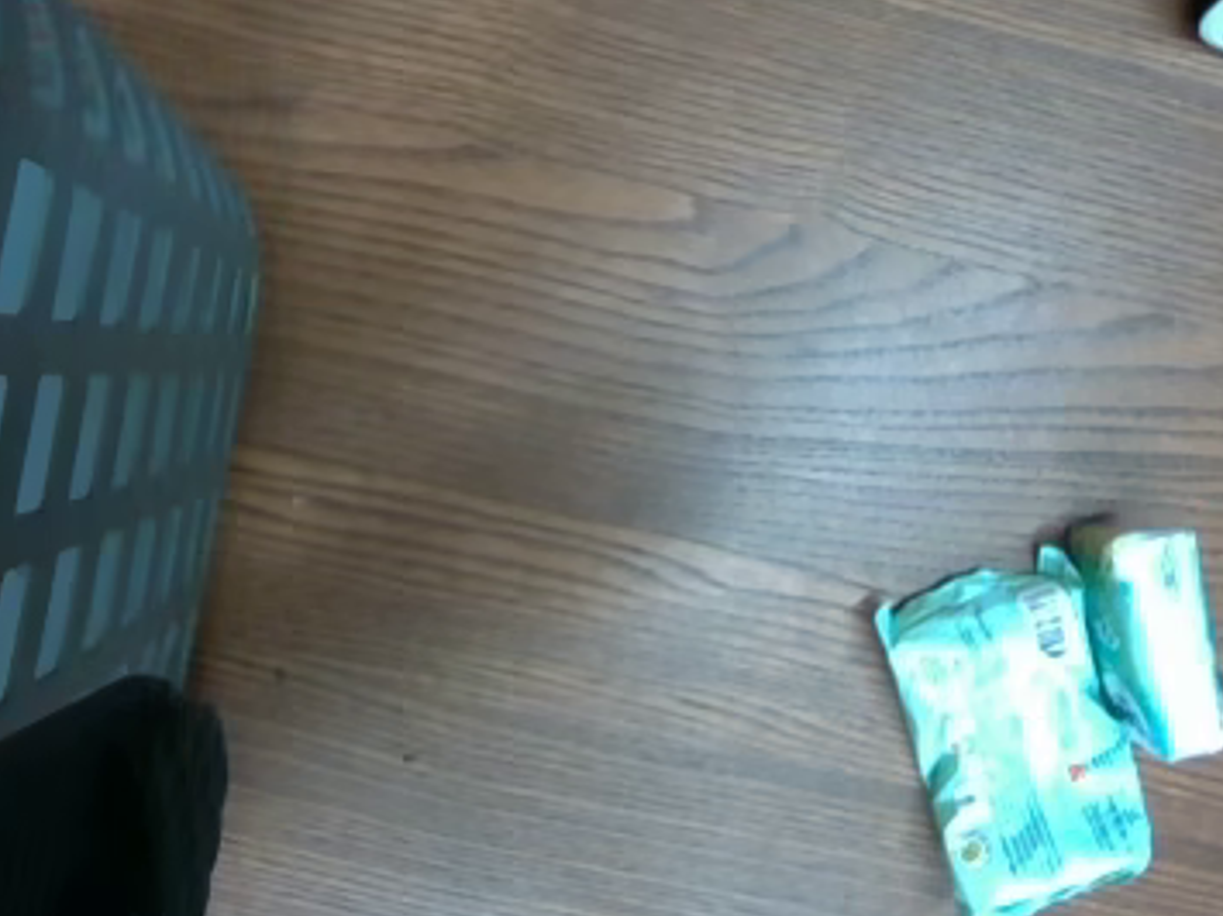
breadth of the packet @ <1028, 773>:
2.6 inches.
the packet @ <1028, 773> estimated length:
4.4 inches.
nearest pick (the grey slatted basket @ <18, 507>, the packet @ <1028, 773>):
The grey slatted basket.
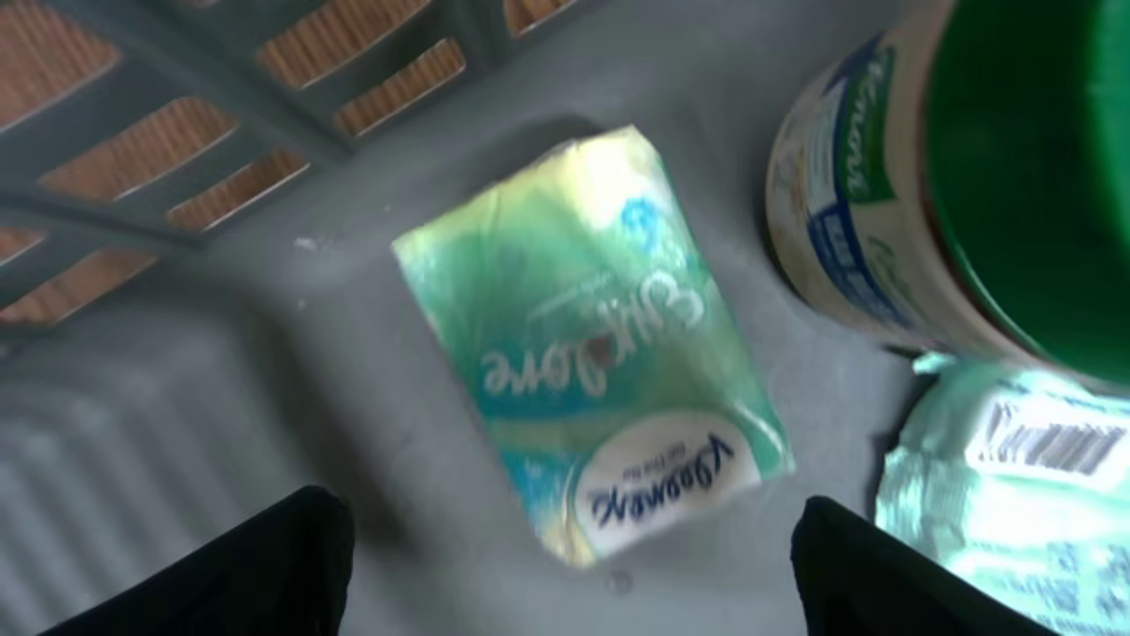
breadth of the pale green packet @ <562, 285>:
1.9 inches.
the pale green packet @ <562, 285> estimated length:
2.8 inches.
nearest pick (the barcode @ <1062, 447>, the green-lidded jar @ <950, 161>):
The green-lidded jar.
